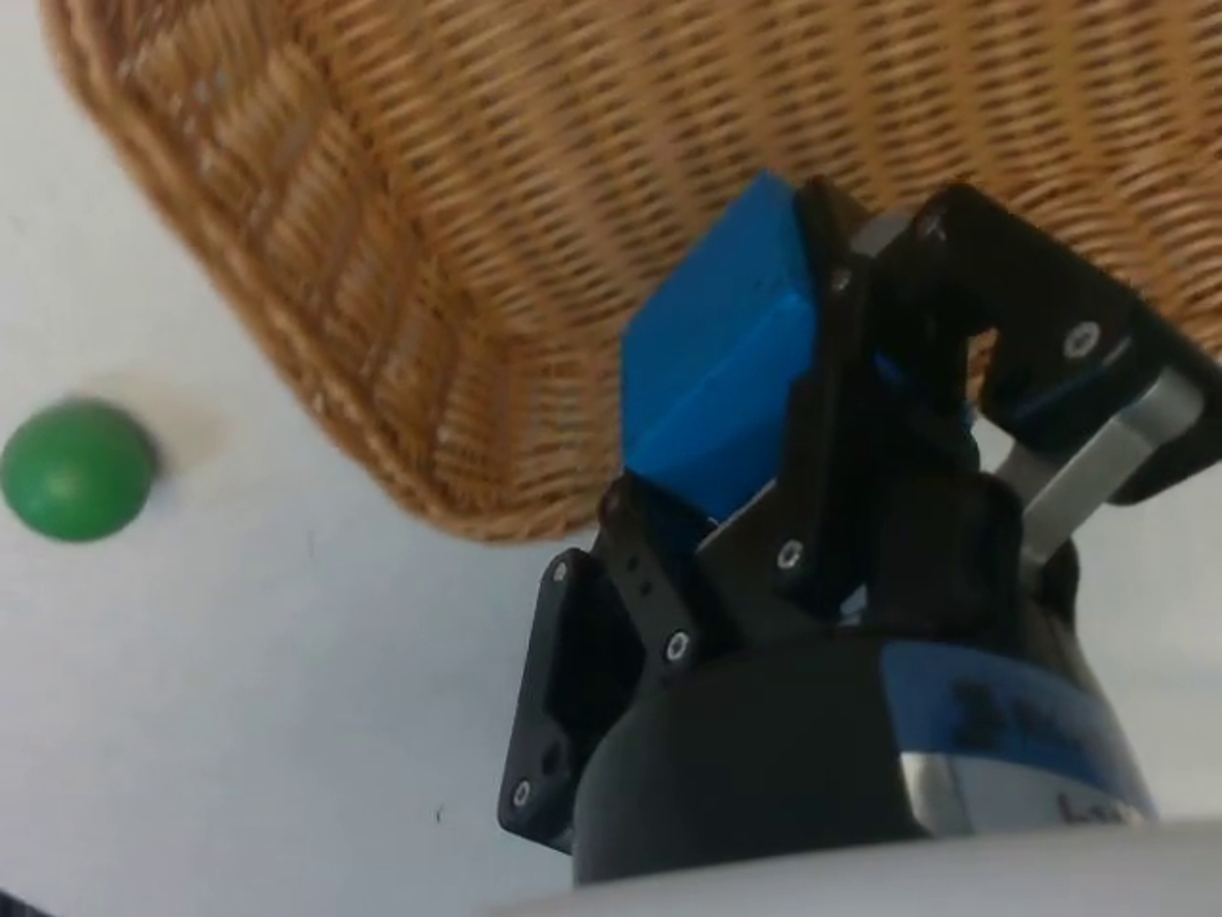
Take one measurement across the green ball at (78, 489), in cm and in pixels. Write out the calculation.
True size ≈ 4.4 cm
Endpoints: (78, 402), (78, 541)
Size in pixels = 541 - 402 = 139 px
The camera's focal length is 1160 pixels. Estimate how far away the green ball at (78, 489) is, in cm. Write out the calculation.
Depth = focal length · true size / size in pixels = 1160 · 4.4 / 139 = 36.7 cm
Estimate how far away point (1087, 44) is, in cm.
28.6
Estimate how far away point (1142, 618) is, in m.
0.440
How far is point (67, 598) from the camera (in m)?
0.446
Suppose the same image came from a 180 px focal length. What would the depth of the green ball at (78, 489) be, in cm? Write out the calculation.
Depth = focal length · true size / size in pixels = 180 · 4.4 / 139 = 5.7 cm
